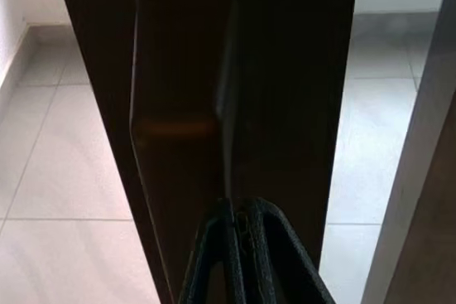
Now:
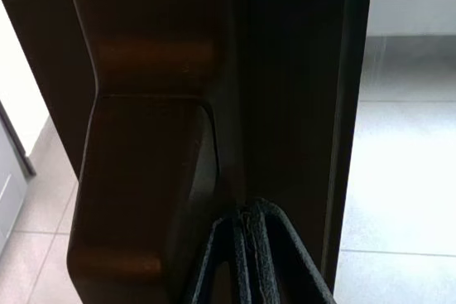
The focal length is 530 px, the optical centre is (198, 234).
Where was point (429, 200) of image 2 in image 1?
[368, 172]
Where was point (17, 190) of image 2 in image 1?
out of view
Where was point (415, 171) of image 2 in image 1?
[354, 146]
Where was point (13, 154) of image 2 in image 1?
out of view
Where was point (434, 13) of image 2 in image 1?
out of view
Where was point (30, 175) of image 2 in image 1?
out of view
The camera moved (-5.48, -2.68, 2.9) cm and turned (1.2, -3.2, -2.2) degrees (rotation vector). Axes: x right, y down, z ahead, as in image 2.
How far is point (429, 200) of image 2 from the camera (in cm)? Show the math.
Same point in image 1: (368, 172)
Lens distortion: small
Corrected for the turn = (368, 172) rotated by (-1.2, 3.2, 2.2) degrees = (403, 189)
Parallax in x = 403 − 429 = -26 px
Pixels from centre = 403 − 198 = 205 px
Depth = (focal length × move right − pixels from centre × move ahead) ÷ parallax = (530 × (-5.48) − 205 × 2.9) ÷ (-26) = (-2904.4 − 594.5) ÷ (-26) = -3498.9 ÷ (-26) = 134.6 cm
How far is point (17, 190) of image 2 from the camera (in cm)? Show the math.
Same point in image 1: out of view, so can't triangulate
Estimated depth ≈ 148.4 cm
